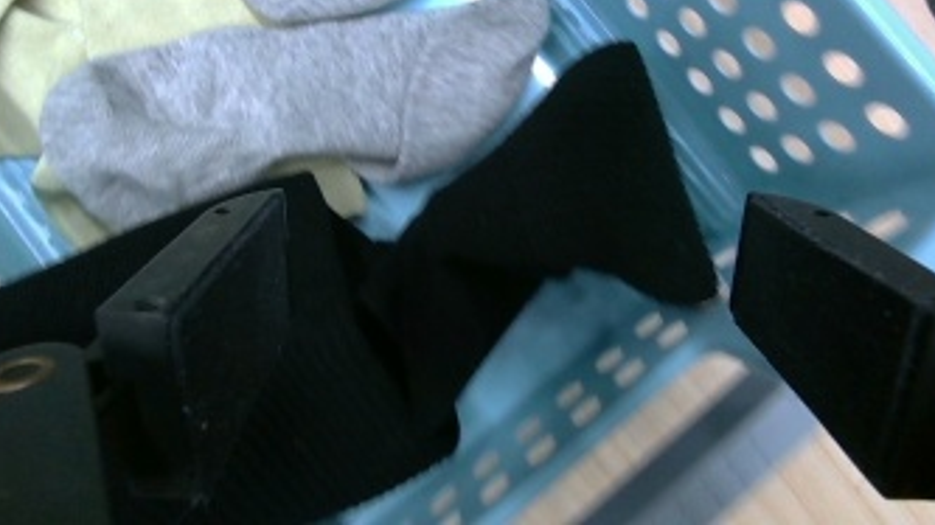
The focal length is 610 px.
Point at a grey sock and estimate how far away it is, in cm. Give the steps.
Pixel: (383, 91)
Endpoints: (46, 150), (528, 67)
Size in pixels = sqrt((528 - 46)**2 + (150 - 67)**2) = 489 px
Actual size ~ 13.9 cm
Distance = focal length * actual size / size in pixels = 610 * 13.9 / 489 = 17.3 cm
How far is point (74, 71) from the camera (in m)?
0.169
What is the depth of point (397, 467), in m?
0.157
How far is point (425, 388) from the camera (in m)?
0.156
